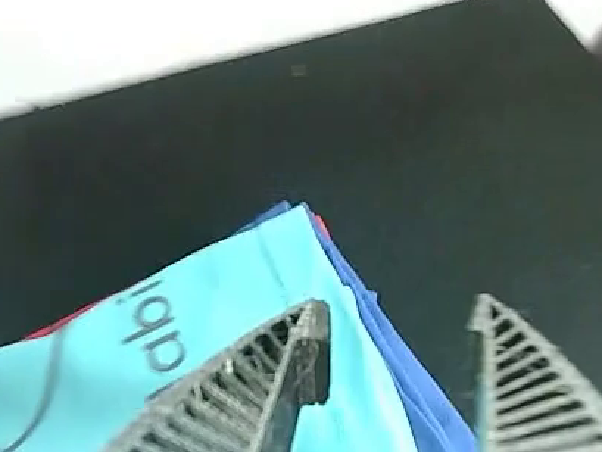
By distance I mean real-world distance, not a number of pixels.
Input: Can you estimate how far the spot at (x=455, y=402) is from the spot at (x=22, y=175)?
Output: around 27.0 centimeters
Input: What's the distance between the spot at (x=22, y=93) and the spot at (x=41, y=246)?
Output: around 10.8 centimeters
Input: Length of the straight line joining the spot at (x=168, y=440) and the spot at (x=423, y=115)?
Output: around 36.5 centimeters
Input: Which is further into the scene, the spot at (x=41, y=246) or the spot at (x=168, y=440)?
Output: the spot at (x=41, y=246)
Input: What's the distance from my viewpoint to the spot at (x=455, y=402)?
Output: around 33.2 centimeters
